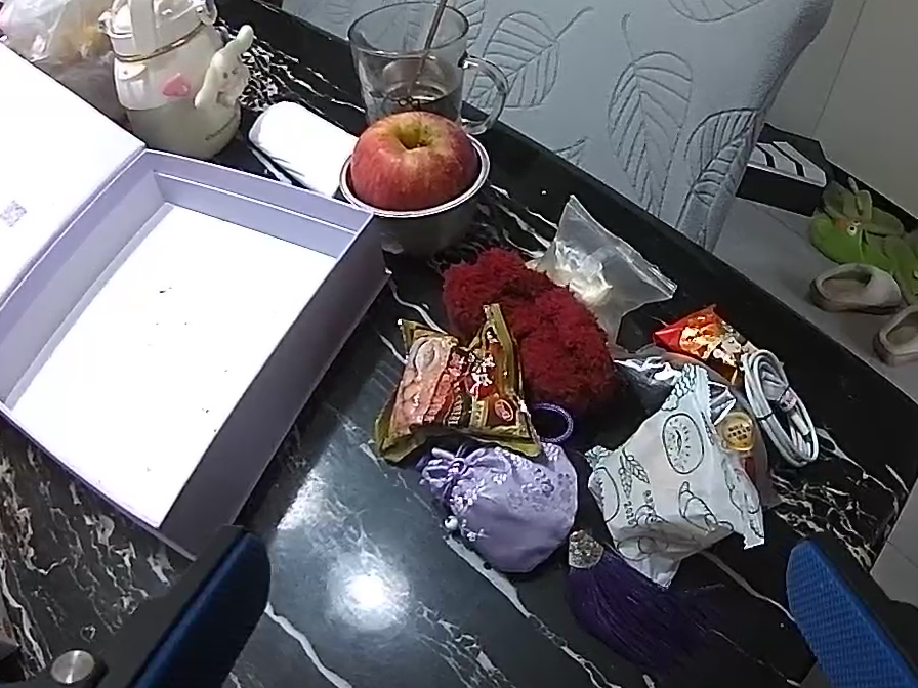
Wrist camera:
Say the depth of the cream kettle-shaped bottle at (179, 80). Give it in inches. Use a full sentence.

Judging by eye, the cream kettle-shaped bottle at (179, 80) is 15.3 inches from the camera.

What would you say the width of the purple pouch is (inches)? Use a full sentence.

Measured across, the purple pouch comes to 2.4 inches.

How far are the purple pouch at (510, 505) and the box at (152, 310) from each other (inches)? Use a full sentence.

distance from the purple pouch at (510, 505) to the box at (152, 310) is roughly 11.2 inches

